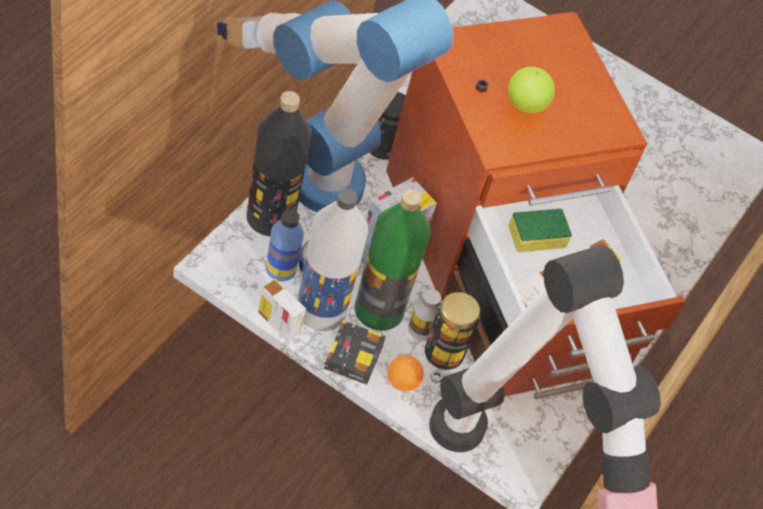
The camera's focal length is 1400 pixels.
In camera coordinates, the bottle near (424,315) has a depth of 2.3 m.
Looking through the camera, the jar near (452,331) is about 2.2 m away.
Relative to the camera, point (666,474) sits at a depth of 3.3 m.
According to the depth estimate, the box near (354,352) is 2.3 m from the camera.
